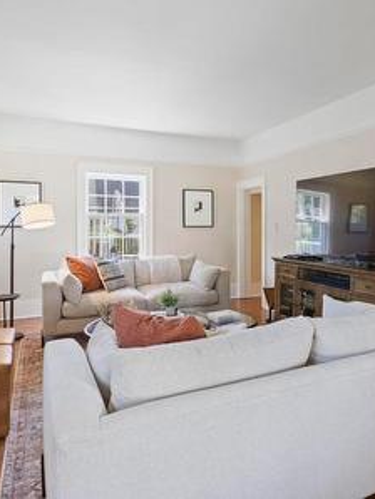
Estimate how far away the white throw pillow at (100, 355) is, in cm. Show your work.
Edges: (98, 320), (108, 400)
True size ≈ 33.6 cm
Apparent size = sqrt((108 - 98)^2 + (400 - 320)^2) = 81 px
Focal length ≈ 380 px
Distance from the camera = focal length * true size / apparent size = 380 * 33.6 / 81 = 157.6 cm
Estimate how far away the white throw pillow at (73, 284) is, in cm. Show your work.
Edges: (71, 273), (72, 303)
True size ≈ 31.6 cm
Apparent size = sqrt((72 - 71)^2 + (303 - 273)^2) = 30 px
Distance from the camera = focal length * true size / apparent size = 380 * 31.6 / 30 = 400.3 cm
